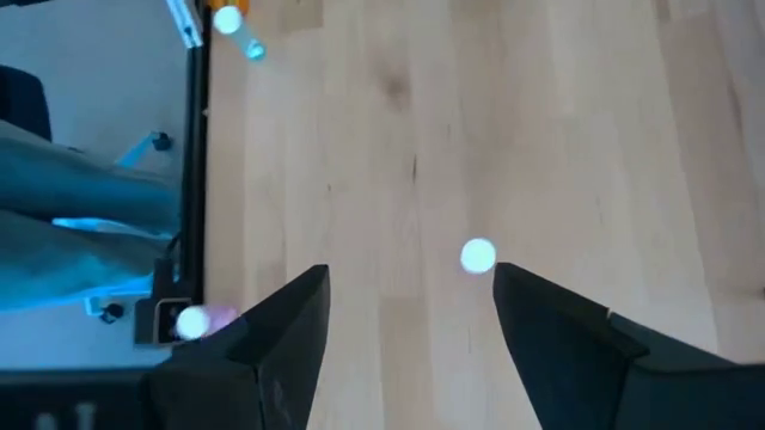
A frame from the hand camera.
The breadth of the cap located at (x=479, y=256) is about 3 cm.
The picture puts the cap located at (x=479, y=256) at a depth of 30 cm.
